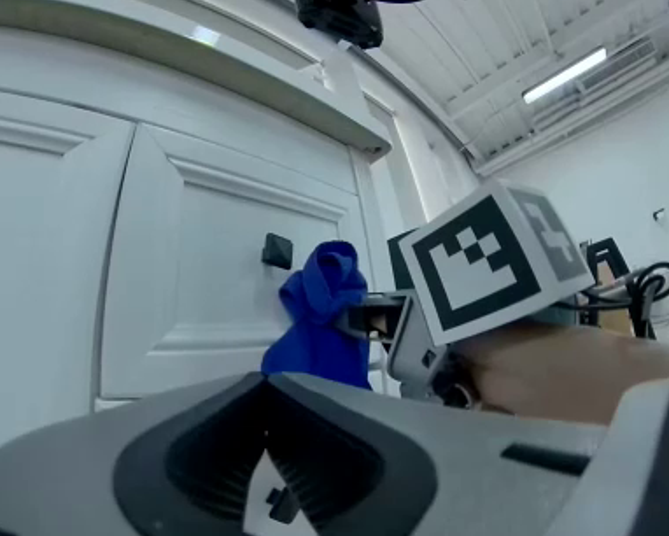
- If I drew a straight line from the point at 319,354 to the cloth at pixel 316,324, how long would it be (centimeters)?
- Approximately 2.5 cm.
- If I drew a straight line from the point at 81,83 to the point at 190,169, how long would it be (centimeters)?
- Approximately 13.8 cm.
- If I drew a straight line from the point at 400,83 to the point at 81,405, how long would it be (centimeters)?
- Approximately 333.1 cm.
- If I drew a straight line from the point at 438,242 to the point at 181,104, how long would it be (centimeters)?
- Approximately 26.2 cm.
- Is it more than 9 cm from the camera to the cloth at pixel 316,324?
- Yes.
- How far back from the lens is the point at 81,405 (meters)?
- Approximately 0.107 m.
